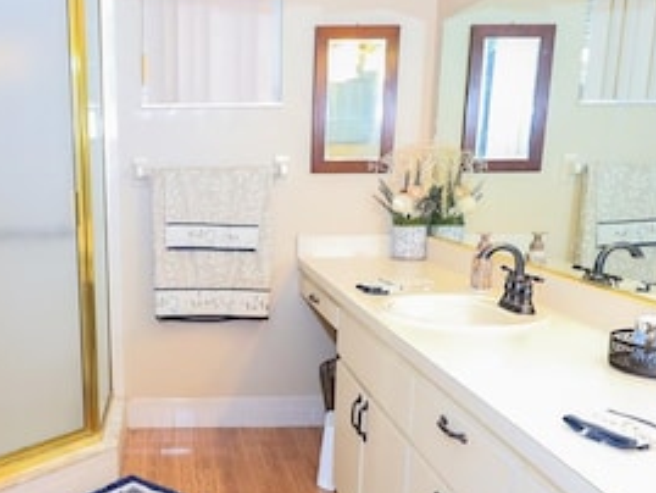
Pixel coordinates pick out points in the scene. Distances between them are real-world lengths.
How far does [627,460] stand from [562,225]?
3.92 feet

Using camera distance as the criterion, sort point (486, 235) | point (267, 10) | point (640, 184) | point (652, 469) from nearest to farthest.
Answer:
point (652, 469) < point (640, 184) < point (486, 235) < point (267, 10)

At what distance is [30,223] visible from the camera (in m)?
2.23

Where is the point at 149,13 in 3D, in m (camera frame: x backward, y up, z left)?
(-2.74, 0.96, 0.75)

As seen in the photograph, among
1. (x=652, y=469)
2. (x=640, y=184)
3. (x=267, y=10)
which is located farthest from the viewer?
(x=267, y=10)

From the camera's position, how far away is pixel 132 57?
2738 millimetres

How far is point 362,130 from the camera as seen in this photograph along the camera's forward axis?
118 inches

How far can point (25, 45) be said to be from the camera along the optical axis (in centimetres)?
217

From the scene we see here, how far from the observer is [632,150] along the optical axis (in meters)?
1.86

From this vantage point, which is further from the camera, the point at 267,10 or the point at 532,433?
the point at 267,10

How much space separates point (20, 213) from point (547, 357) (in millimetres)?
1707

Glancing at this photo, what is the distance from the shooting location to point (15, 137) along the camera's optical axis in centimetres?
215

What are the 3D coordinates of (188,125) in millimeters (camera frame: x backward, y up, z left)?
(-2821, 511, 611)

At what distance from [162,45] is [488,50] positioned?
4.12ft

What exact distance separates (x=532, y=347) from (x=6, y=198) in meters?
1.69

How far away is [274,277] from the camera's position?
300 centimetres

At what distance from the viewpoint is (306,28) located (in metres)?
2.90

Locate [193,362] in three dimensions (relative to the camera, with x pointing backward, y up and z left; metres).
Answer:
(-2.99, -0.54, 0.63)

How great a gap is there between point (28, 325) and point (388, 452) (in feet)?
4.44

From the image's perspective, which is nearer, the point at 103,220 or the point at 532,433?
the point at 532,433

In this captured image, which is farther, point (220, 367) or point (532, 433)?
point (220, 367)

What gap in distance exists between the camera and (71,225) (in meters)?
2.38

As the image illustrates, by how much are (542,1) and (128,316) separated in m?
1.95
